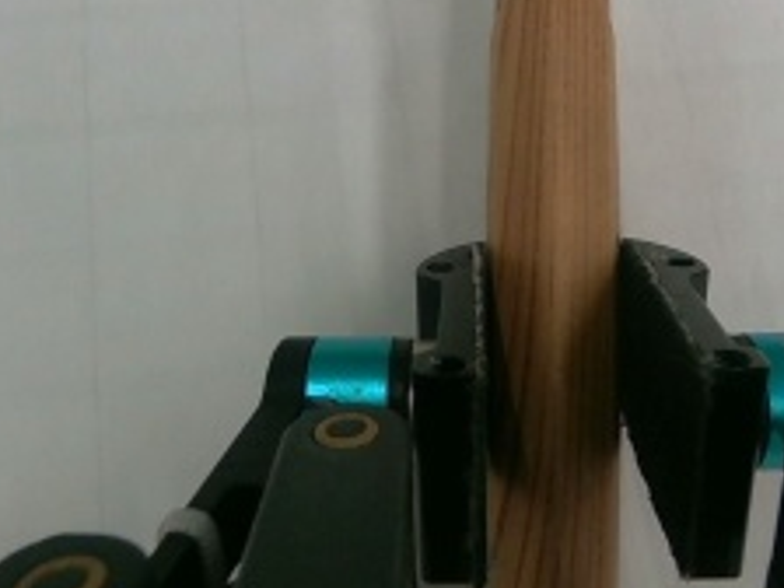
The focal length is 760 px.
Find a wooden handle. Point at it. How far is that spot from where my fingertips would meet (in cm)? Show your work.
Where the fingertips would meet: at (535, 323), depth ≈ 11.2 cm
Wooden handle: at (551, 124), depth ≈ 8.6 cm
Ahead = object depth - fingertip depth = 8.6 - 11.2 = -2.6 cm
Right of the fingertips ≈ 0.0 cm
Down from the fingertips ≈ -2.4 cm
Total distance = √(ahead² + right² + down²) = √((-2.6)² + 0.0² + (-2.4)²) = 3.5 cm
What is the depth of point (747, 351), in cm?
6.7
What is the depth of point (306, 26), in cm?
12.1
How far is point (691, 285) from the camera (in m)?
0.079
